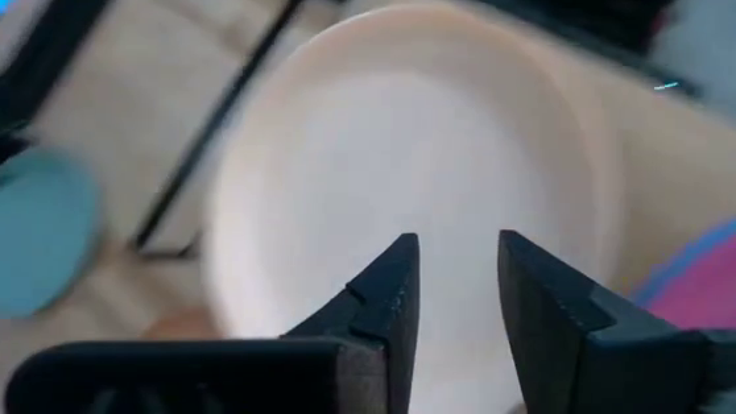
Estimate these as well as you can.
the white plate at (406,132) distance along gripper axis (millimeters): 116
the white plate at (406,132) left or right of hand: left
